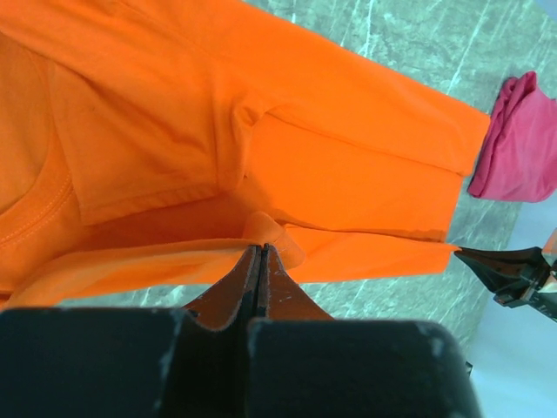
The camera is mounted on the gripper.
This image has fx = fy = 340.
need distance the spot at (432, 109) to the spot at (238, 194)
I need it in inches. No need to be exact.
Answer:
11 in
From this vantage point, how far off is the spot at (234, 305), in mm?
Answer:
81 mm
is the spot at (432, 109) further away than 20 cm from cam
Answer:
yes
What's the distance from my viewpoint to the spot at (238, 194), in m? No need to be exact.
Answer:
0.32 m
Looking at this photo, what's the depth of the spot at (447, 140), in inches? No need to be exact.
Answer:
19 in
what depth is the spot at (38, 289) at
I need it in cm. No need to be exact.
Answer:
25 cm
